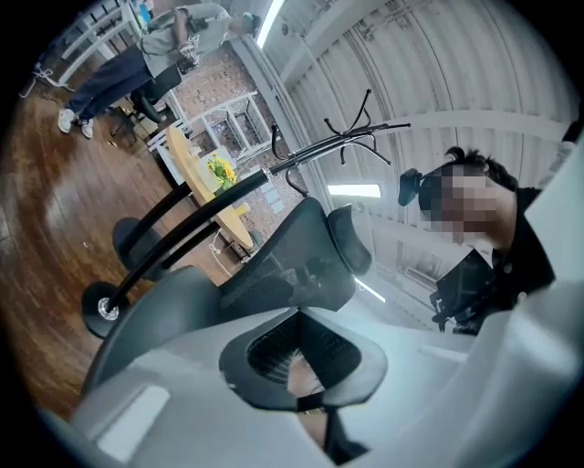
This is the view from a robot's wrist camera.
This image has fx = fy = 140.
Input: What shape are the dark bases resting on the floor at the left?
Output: They are round, like flat discs.
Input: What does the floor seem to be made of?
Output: It seems to be made of brown wood.
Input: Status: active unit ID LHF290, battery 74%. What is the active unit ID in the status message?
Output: LHF290
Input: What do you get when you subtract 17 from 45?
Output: Subtracting 17 from 45 gives 28.
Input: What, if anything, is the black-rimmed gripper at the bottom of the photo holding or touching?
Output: Apparently someone's hand
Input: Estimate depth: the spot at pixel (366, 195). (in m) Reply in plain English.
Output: Looking through the camera, the spot at pixel (366, 195) is about 1.69m away.
